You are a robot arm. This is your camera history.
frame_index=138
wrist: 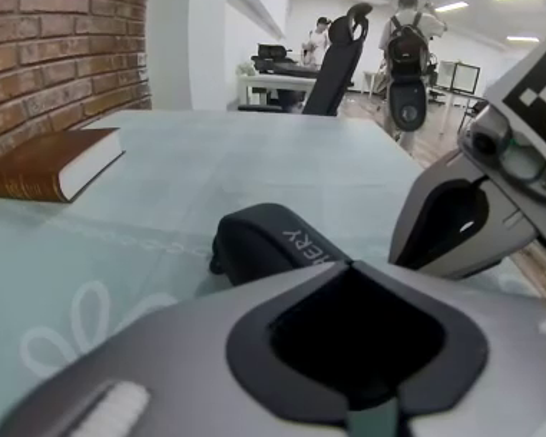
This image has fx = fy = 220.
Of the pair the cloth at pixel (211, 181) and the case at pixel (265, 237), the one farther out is the cloth.
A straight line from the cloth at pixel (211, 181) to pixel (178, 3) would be 33.0 in long.
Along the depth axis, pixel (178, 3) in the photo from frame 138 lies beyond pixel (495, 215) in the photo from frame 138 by 19.3 in.
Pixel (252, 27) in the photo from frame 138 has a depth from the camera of 84.7 in.
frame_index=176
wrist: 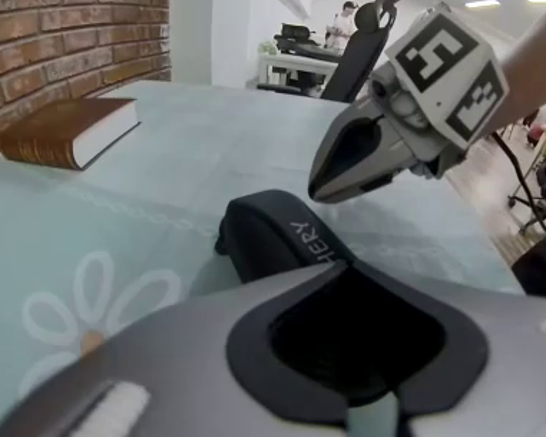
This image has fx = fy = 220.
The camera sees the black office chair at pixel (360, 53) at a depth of 23.8 in.
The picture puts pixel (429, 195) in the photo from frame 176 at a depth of 9.8 in.
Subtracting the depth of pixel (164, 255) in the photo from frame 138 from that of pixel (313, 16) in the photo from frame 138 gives 132.7 in.
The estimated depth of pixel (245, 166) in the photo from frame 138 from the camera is 12.9 in.
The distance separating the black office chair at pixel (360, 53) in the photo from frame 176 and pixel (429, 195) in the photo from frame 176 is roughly 27.4 in.
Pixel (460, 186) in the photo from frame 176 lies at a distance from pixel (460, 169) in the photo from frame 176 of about 16.2 in.
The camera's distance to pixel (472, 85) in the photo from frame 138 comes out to 70.4 in.
